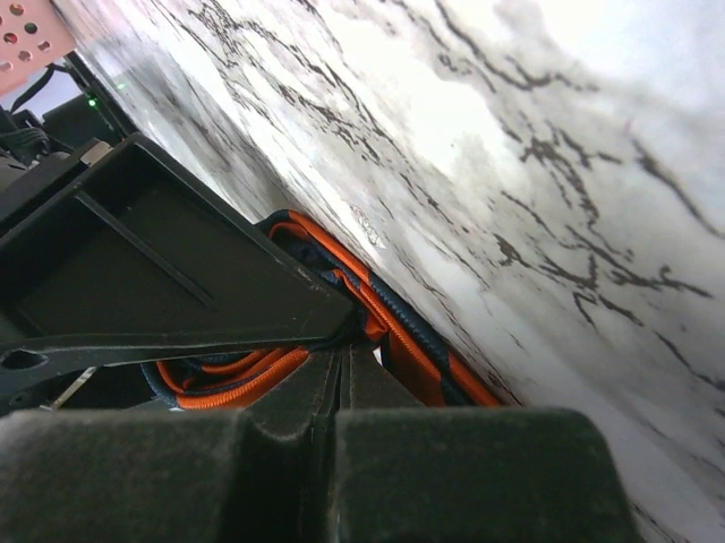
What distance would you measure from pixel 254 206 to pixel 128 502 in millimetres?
169

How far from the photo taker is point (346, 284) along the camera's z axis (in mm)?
124

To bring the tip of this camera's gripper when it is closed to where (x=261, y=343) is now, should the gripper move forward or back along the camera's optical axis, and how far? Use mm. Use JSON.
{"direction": "back", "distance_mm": 35}

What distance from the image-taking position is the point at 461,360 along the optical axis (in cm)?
10.4

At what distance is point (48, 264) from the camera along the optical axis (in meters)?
0.12

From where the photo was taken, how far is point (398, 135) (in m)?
0.06

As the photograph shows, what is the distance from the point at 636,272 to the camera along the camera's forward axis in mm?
45

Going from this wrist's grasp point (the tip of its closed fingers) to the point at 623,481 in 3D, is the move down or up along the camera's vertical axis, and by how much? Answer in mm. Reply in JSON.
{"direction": "down", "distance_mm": 17}

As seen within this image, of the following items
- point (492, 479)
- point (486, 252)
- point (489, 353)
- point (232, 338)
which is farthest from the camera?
point (232, 338)

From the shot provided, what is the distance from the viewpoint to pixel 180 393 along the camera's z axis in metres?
0.13

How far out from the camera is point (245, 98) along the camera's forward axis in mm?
109

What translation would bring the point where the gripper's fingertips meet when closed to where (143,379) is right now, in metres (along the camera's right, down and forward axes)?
(-0.073, 0.018, 0.008)

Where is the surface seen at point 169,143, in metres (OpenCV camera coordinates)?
(-0.129, -0.086, 0.290)

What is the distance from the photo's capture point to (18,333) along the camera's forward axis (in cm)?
10.8

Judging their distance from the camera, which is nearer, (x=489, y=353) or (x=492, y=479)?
(x=492, y=479)

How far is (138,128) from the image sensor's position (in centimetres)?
41.2

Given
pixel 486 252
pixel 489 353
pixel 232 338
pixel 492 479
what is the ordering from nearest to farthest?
1. pixel 492 479
2. pixel 486 252
3. pixel 489 353
4. pixel 232 338

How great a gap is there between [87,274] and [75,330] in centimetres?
1.6

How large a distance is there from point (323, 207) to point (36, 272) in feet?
0.26

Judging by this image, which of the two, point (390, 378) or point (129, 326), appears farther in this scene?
point (129, 326)

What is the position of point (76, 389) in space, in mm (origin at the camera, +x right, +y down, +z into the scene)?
(-106, 43, 161)

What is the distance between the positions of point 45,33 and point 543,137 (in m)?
0.42

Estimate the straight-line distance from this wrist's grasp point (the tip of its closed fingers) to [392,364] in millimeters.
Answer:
33

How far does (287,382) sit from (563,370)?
54mm

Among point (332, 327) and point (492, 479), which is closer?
point (492, 479)

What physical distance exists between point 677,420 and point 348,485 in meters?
0.05

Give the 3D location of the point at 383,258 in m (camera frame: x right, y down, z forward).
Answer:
(0.004, -0.004, 0.103)
